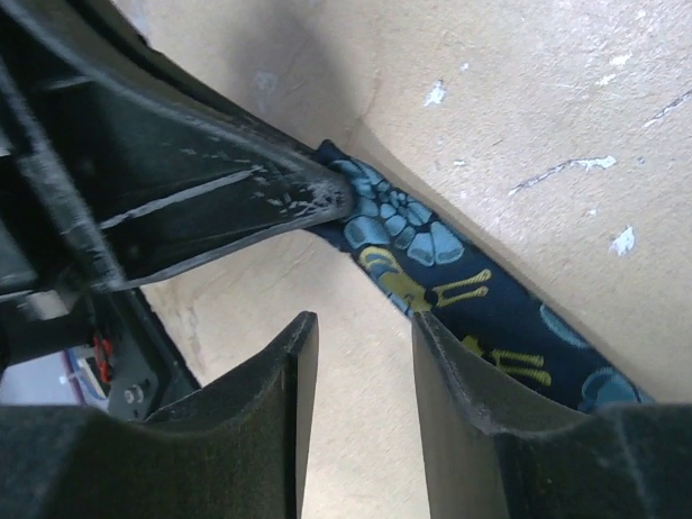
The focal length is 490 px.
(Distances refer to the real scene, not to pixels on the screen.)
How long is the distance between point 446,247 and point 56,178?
114 millimetres

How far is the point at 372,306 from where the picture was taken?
19.0 centimetres

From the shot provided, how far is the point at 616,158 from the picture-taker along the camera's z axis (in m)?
0.122

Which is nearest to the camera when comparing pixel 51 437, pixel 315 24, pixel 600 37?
pixel 51 437

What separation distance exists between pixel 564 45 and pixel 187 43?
18.2cm

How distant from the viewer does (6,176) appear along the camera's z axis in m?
0.136

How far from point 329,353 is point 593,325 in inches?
4.45

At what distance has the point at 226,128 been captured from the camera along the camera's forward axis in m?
0.146

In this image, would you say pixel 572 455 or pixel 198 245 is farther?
pixel 198 245

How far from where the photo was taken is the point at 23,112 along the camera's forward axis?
0.413 feet

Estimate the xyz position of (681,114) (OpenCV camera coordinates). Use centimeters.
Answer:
(7.9, -3.4, 11.1)

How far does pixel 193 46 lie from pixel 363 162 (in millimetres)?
117

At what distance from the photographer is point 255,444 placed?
0.068m

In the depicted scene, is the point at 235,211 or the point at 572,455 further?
the point at 235,211

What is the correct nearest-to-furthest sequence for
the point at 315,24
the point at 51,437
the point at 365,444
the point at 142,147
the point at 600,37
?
the point at 51,437, the point at 600,37, the point at 142,147, the point at 315,24, the point at 365,444

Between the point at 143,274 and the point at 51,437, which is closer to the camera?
the point at 51,437

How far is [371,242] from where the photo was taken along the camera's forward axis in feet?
0.564

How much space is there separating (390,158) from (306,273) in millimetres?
68

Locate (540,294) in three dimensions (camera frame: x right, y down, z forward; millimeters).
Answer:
(58, 11, 143)

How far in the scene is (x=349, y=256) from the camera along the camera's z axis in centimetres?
19.3

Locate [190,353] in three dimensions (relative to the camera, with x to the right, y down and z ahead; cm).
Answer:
(-9.5, 5.7, 30.2)

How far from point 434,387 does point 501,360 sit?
5.5 cm

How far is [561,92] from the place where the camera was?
12.8 centimetres
